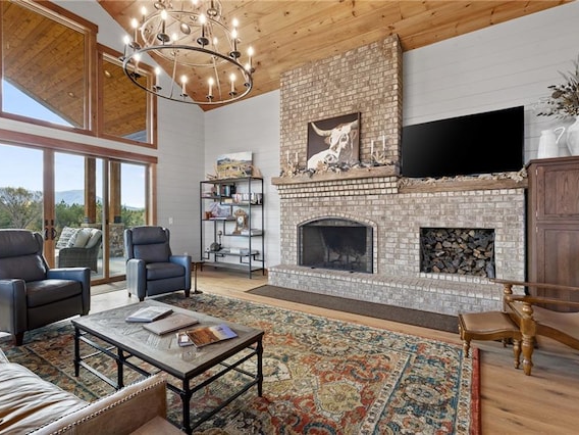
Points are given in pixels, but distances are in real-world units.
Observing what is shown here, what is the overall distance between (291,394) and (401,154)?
355 cm

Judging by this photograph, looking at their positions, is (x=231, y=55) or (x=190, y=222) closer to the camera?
(x=231, y=55)

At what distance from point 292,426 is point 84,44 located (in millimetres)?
6243

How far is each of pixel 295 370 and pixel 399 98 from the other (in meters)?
3.85

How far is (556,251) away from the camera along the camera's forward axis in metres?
3.16

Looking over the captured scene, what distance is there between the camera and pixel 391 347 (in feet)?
8.81

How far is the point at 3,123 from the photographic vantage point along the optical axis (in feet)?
12.8

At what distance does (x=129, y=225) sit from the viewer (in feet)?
17.9

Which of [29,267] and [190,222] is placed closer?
[29,267]

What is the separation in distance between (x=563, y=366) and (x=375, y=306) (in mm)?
1801

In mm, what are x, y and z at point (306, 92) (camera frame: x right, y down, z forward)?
(282, -2135, 5089)

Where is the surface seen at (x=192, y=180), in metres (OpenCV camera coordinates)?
(-2.20, -0.84, 6.63)

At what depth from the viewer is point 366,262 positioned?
4556 millimetres

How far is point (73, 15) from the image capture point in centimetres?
463

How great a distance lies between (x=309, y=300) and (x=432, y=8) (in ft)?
13.4

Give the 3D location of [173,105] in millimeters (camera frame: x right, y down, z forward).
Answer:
(-2434, -2345, 6144)

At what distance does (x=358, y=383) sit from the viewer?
2.12 m

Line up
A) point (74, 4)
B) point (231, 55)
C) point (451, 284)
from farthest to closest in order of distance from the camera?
point (74, 4) → point (451, 284) → point (231, 55)

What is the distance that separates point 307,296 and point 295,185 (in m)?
1.82

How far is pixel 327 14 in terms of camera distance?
412 centimetres

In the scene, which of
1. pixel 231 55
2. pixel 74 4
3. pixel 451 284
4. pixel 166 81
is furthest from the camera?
pixel 166 81

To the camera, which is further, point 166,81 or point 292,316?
point 166,81

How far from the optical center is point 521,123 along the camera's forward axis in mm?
3705
